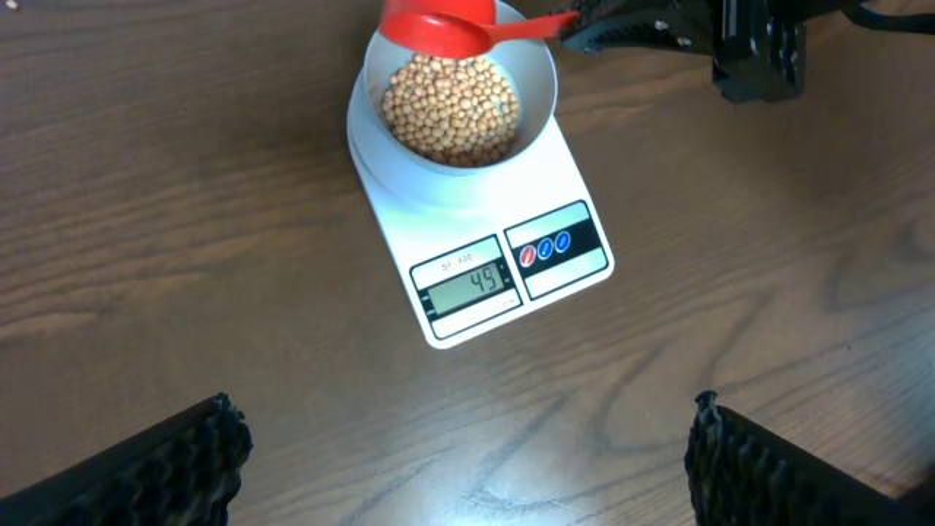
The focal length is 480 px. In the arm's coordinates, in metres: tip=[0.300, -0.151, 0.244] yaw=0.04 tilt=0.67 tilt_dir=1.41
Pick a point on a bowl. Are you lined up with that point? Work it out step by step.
Bowl: pixel (520, 57)
Going straight down, the gripper lands at: (417, 377)
Offset right in the image ≈ 0.061 m
Offset up in the image ≈ 0.213 m
Image right, in the arm's axes = (cos(yaw), sin(yaw)) = (cos(0.04), sin(0.04)) = (0.999, 0.040)
Image up, in the arm's axes = (-sin(yaw), cos(yaw)) = (-0.040, 0.999)
Move = offset right * image right + offset up * image up = 0.061 * (0.999, 0.040) + 0.213 * (-0.040, 0.999) = (0.052, 0.215) m
New position = tip + move = (0.300, -0.151) + (0.052, 0.215) = (0.352, 0.064) m
Length of the move = sqrt(0.052^2 + 0.215^2) = 0.221 m
Lined up (within 0.02 m)? 0.221 >= 0.02, so no
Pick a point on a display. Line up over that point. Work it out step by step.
Display: pixel (478, 282)
Going straight down, the gripper lands at: (417, 377)
Offset right in the image ≈ 0.041 m
Offset up in the image ≈ 0.066 m
Image right, in the arm's axes = (cos(yaw), sin(yaw)) = (cos(0.04), sin(0.04)) = (0.999, 0.040)
Image up, in the arm's axes = (-sin(yaw), cos(yaw)) = (-0.040, 0.999)
Move = offset right * image right + offset up * image up = 0.041 * (0.999, 0.040) + 0.066 * (-0.040, 0.999) = (0.038, 0.068) m
New position = tip + move = (0.300, -0.151) + (0.038, 0.068) = (0.338, -0.083) m
Length of the move = sqrt(0.038^2 + 0.068^2) = 0.078 m
Lined up before moving (within 0.02 m)? 0.078 >= 0.02, so no
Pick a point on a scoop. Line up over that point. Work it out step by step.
Scoop: pixel (446, 35)
Going straight down, the gripper lands at: (417, 377)
Offset right in the image ≈ 0.006 m
Offset up in the image ≈ 0.190 m
Image right, in the arm's axes = (cos(yaw), sin(yaw)) = (cos(0.04), sin(0.04)) = (0.999, 0.040)
Image up, in the arm's axes = (-sin(yaw), cos(yaw)) = (-0.040, 0.999)
Move = offset right * image right + offset up * image up = 0.006 * (0.999, 0.040) + 0.190 * (-0.040, 0.999) = (-0.002, 0.190) m
New position = tip + move = (0.300, -0.151) + (-0.002, 0.190) = (0.298, 0.039) m
Length of the move = sqrt((-0.002)^2 + 0.190^2) = 0.190 m
Lined up before moving (within 0.02 m)? 0.190 >= 0.02, so no
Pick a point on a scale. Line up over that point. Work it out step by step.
Scale: pixel (494, 235)
Going straight down, the gripper lands at: (417, 377)
Offset right in the image ≈ 0.051 m
Offset up in the image ≈ 0.100 m
Image right, in the arm's axes = (cos(yaw), sin(yaw)) = (cos(0.04), sin(0.04)) = (0.999, 0.040)
Image up, in the arm's axes = (-sin(yaw), cos(yaw)) = (-0.040, 0.999)
Move = offset right * image right + offset up * image up = 0.051 * (0.999, 0.040) + 0.100 * (-0.040, 0.999) = (0.047, 0.102) m
New position = tip + move = (0.300, -0.151) + (0.047, 0.102) = (0.347, -0.049) m
Length of the move = sqrt(0.047^2 + 0.102^2) = 0.112 m
Lined up before moving (within 0.02 m)? 0.112 >= 0.02, so no
